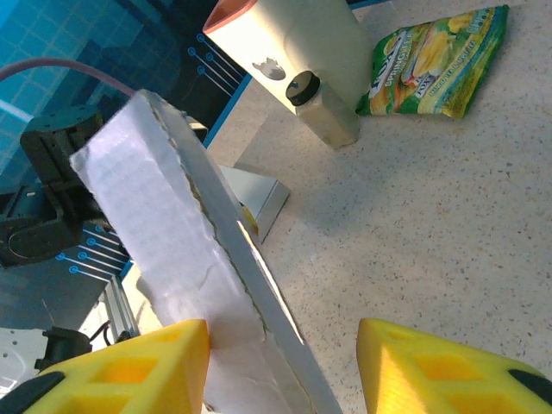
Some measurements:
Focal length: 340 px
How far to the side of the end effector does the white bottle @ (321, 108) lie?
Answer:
4.9 centimetres right, roughly.
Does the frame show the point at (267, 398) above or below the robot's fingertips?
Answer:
In the frame, the point at (267, 398) is below the robot's fingertips.
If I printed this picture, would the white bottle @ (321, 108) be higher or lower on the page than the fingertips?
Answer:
The white bottle @ (321, 108) is higher in the picture.
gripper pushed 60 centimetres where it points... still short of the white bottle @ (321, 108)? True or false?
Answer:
False.
